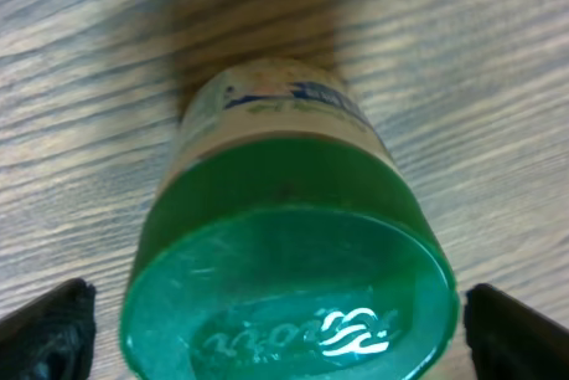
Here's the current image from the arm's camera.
Prompt: Distance of the green-lidded can from the lens? Answer in cm. Format: JSON
Response: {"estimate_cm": 7.0}

Prompt: what's the in-plane offset to the green-lidded can from the tool tip's line
Answer in cm. Format: JSON Positive means left and up.
Response: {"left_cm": -0.1, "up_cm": 2.1}

